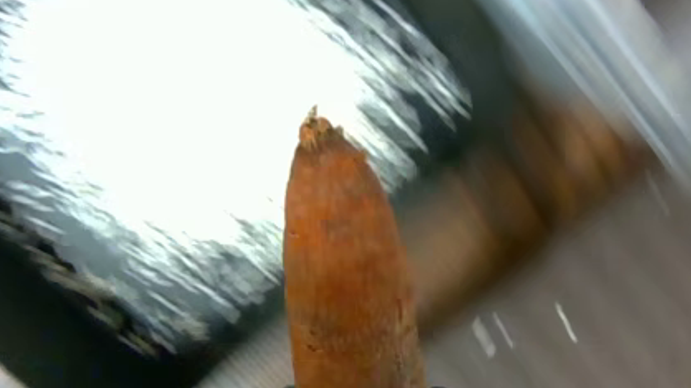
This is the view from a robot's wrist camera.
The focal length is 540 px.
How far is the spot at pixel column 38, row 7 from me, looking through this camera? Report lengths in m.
0.19 m.

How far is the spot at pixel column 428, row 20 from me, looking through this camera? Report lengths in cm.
19 cm.

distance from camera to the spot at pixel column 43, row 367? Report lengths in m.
0.18 m.

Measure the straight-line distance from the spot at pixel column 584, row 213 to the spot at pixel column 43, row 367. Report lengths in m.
0.21 m.

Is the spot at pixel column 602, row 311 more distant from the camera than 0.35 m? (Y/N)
N.

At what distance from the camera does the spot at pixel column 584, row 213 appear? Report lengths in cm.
21 cm.

